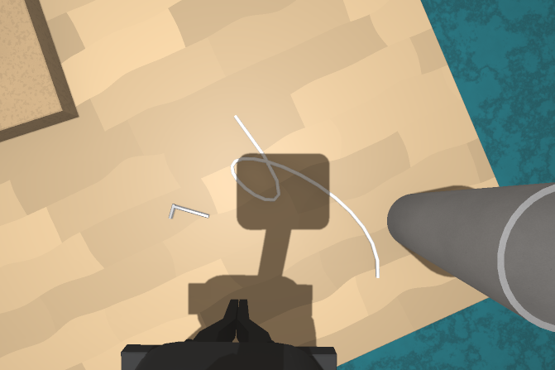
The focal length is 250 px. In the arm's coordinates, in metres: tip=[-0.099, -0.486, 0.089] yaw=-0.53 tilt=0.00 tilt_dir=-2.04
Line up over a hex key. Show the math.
Hex key: pixel (186, 209)
Spot straight below the gripper: (243, 275)
Error right in the picture ≈ -0.050 m
Error up in the picture ≈ 0.059 m
Picture right, in the arm's axes = (cos(yaw), sin(yaw)) = (cos(-0.53), sin(-0.53)) = (0.863, -0.506)
Picture up, in the arm's axes = (-sin(yaw), cos(yaw)) = (0.506, 0.863)
Move = error right · picture right + error up · picture up = -0.050 · (0.863, -0.506) + 0.059 · (0.506, 0.863) = (-0.013, 0.076) m
Target = tip + move = (-0.099, -0.486) + (-0.013, 0.076) = (-0.112, -0.410) m
Distance to move = √((-0.013)² + 0.076²) = 0.077 m
Lined up before moving (within 0.02 m)? 0.077 ≥ 0.02, so no
